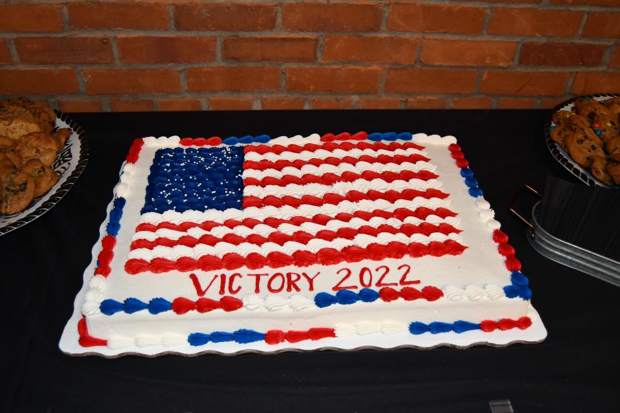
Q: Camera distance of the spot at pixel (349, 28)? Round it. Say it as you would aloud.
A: five feet
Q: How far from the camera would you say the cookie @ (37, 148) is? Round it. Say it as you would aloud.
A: four feet
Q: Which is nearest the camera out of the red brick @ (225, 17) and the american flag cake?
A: the american flag cake
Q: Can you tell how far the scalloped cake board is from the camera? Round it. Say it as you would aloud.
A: four feet
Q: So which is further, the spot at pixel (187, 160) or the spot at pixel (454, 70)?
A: the spot at pixel (454, 70)
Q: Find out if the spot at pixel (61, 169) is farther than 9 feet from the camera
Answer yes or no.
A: no
